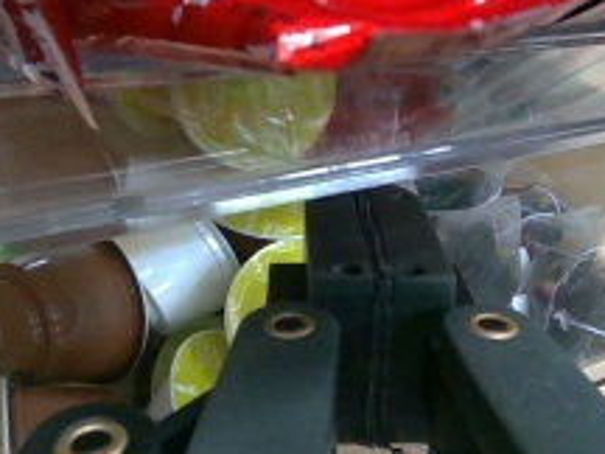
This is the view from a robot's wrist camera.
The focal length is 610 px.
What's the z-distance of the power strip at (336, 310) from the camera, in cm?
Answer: No power strip visible.
How far into the scene is the spot at (600, 189), counting from the camera, in cm?
Answer: About 26.2cm.
how about the spot at (60, 427), is it farther than 9.5cm from the camera
Answer: No.
